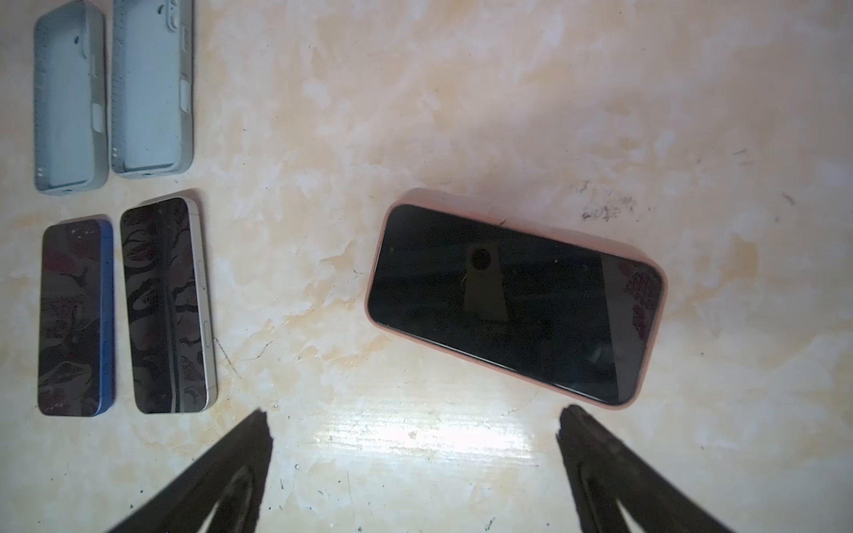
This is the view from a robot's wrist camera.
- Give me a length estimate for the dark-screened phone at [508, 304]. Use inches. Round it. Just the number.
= 6
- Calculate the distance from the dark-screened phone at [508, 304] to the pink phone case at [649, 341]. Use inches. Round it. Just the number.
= 3
